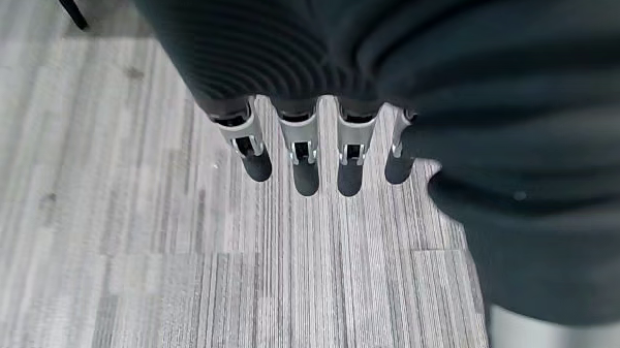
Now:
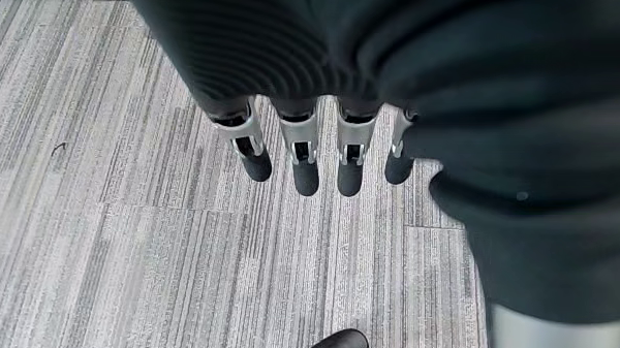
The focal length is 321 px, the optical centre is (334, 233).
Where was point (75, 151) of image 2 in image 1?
[67, 202]
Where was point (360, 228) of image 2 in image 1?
[370, 256]
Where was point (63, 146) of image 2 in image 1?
[52, 197]
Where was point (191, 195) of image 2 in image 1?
[199, 239]
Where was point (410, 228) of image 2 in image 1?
[417, 252]
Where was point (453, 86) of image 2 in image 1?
on the gripper
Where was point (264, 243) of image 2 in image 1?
[278, 280]
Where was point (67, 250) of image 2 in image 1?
[71, 309]
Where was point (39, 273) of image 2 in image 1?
[43, 337]
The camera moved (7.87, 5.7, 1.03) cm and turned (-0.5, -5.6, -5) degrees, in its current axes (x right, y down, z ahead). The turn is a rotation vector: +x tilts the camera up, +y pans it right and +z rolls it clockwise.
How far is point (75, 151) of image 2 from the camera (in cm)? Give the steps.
Same point in image 1: (67, 202)
Lens distortion: small
Without the rotation = (67, 202) rotated by (0.5, 5.6, 5) degrees = (119, 181)
Disparity in x = 119 - 75 = 44 px
Pixels from centre = 119 - 334 = -215 px
Depth = (focal length · move right - pixels from centre · move ahead) / disparity = (321 · 7.87 - (-215) · 1.03) / 44 = (2526.27 - (-221.45)) / 44 = 2747.72 / 44 = 62.4 cm
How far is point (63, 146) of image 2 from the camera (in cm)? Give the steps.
Same point in image 1: (52, 197)
Lens distortion: small
Without the rotation = (52, 197) rotated by (0.5, 5.6, 5) degrees = (107, 176)
Disparity in x = 107 - 63 = 44 px
Pixels from centre = 107 - 334 = -227 px
Depth = (focal length · move right - pixels from centre · move ahead) / disparity = (321 · 7.87 - (-227) · 1.03) / 44 = (2526.27 - (-233.81)) / 44 = 2760.08 / 44 = 62.7 cm
